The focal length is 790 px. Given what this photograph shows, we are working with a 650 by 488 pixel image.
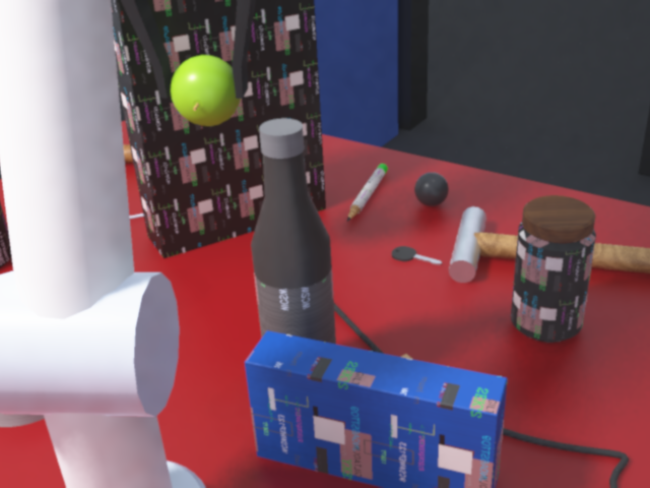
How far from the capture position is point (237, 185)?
33.55 inches

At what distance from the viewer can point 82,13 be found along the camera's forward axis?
381 millimetres

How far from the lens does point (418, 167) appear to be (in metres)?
1.009

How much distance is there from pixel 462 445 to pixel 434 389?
42 mm

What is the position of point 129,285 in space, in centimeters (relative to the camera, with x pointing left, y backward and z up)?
(10.3, -42.1, -2.2)

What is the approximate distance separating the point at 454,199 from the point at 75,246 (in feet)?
1.970

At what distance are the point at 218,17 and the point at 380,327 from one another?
1.090 feet

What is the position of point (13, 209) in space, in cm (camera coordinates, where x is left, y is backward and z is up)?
(15.5, -40.2, 1.7)

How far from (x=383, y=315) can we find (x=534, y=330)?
141mm

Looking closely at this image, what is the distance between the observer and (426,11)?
2642mm

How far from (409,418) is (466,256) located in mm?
285

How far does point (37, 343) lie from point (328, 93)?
1.958 meters

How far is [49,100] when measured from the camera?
382 millimetres

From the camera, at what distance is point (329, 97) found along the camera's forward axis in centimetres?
230.7

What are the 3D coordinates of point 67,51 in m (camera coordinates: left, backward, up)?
(0.121, -0.379, 0.091)

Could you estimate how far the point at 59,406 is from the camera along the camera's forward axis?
1.378 ft

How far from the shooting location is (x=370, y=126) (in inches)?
100.76

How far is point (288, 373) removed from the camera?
1.777 feet
